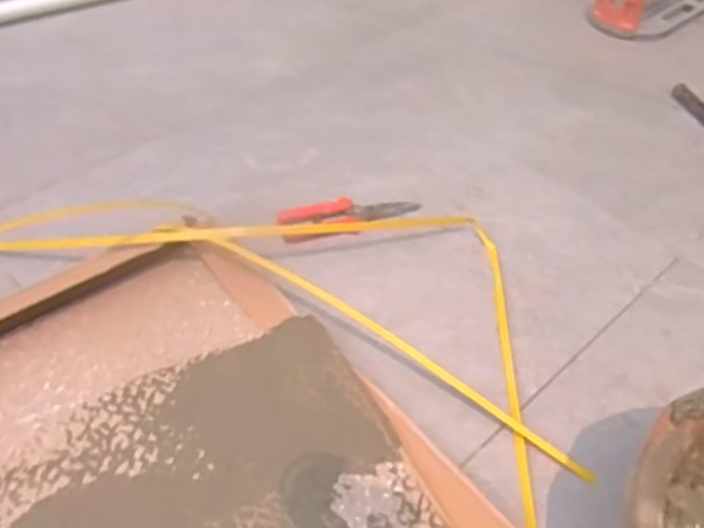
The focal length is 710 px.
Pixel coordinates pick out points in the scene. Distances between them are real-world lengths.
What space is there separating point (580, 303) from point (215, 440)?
1.347 ft

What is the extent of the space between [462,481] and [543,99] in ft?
2.14

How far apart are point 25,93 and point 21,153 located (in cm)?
12.2

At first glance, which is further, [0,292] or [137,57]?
[137,57]

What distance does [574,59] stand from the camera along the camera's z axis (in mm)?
1162

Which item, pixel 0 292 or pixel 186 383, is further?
pixel 0 292

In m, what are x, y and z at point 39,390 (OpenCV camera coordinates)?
(-0.282, 0.114, 0.642)

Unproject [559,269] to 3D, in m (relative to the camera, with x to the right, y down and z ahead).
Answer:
(0.232, 0.005, 0.802)

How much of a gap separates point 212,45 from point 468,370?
66.6cm

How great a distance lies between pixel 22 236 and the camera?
30.43 inches

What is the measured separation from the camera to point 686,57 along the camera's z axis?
1137mm

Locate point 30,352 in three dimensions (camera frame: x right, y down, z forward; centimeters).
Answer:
(-30.5, 8.3, 67.1)

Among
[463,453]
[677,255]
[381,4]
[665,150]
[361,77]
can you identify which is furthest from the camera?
[381,4]

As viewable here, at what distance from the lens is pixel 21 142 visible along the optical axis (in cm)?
88.9

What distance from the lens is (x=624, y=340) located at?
0.74 metres

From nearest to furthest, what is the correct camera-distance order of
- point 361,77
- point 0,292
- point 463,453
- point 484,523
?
point 484,523
point 463,453
point 0,292
point 361,77

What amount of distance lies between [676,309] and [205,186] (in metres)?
0.56

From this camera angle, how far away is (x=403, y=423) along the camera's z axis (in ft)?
2.09

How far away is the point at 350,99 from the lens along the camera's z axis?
1.02m

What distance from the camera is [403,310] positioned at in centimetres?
75.2

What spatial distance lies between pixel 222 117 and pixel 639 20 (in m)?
0.70

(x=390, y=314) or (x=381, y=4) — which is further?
(x=381, y=4)

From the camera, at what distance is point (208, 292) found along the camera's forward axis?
0.73 metres
